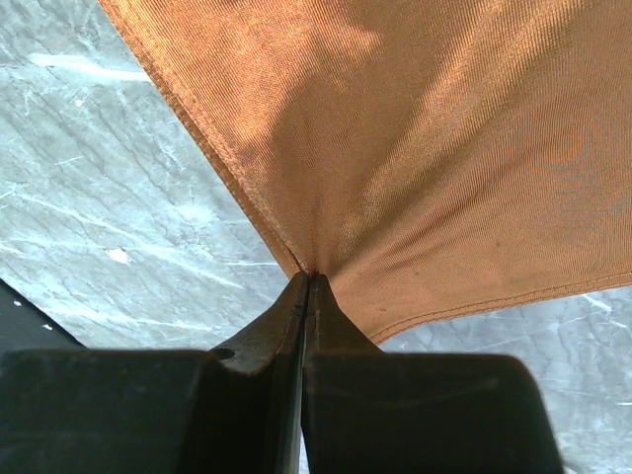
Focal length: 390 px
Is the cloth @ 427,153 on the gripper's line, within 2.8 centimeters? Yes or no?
no
